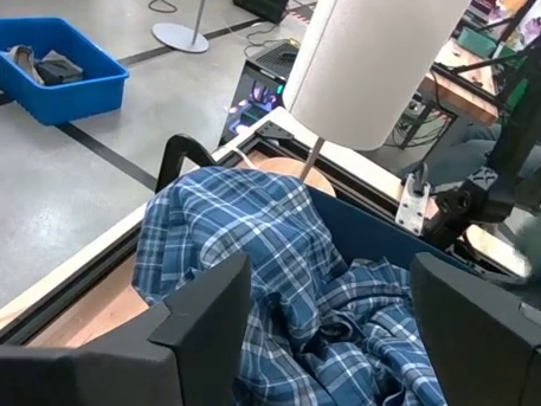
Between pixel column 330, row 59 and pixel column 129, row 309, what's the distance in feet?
1.2 ft
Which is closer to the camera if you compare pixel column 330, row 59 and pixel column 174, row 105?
pixel column 330, row 59
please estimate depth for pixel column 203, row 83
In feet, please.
9.0 ft
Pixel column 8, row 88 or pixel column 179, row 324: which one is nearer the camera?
pixel column 179, row 324
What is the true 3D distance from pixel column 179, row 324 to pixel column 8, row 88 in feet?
7.9 ft
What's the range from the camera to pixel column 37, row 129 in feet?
6.3 ft
